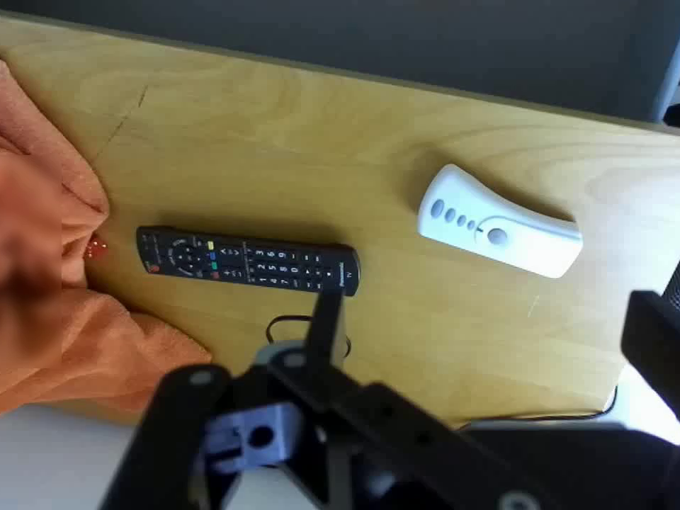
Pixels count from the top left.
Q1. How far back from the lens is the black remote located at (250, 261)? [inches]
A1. 19.0

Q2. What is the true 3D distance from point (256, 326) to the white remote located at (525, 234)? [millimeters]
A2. 299

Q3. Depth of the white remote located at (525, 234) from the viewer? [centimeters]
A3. 39.4

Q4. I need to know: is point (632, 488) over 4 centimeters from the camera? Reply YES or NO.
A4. YES.

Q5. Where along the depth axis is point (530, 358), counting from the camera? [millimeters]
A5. 494

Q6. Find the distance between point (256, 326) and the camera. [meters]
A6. 0.558

